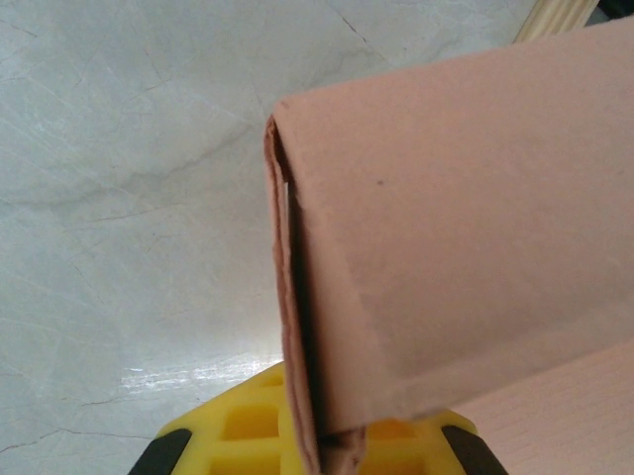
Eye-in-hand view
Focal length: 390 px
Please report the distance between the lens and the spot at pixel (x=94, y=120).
17.6 centimeters
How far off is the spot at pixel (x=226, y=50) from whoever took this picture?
18.6 centimeters
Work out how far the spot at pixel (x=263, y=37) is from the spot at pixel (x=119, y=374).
18.8 centimeters
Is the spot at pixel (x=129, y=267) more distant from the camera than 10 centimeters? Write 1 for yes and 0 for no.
1
